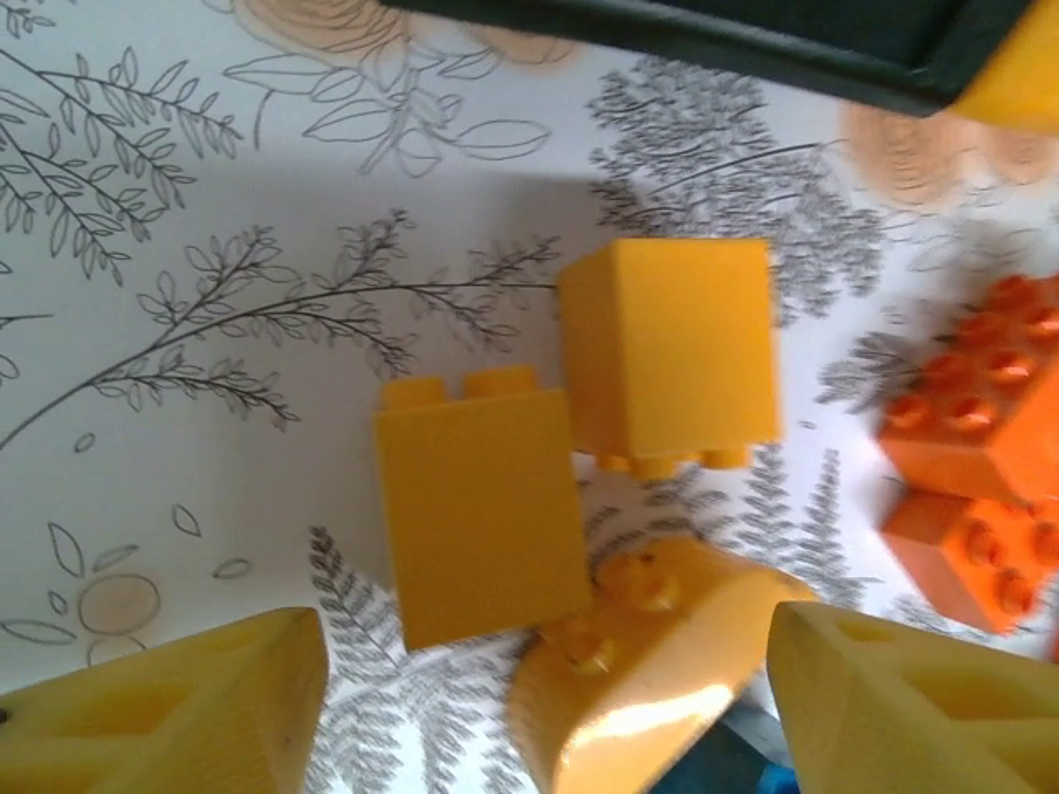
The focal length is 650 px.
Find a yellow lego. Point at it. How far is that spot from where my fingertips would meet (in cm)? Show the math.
Where the fingertips would meet: pixel (547, 633), depth ≈ 9.4 cm
Yellow lego: pixel (667, 318), depth ≈ 11.3 cm
Ahead = object depth − fingertip depth = 11.3 − 9.4 = 1.9 cm
Right of the fingertips ≈ 2.1 cm
Down from the fingertips ≈ -4.8 cm
Distance = √(ahead² + right² + down²) = √(1.9² + 2.1² + (-4.8)²) = 5.6 cm
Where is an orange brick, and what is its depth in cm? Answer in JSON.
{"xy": [972, 434], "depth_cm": 14.2}
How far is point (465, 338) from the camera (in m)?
0.135
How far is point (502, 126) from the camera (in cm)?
13.7
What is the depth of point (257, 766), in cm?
7.3
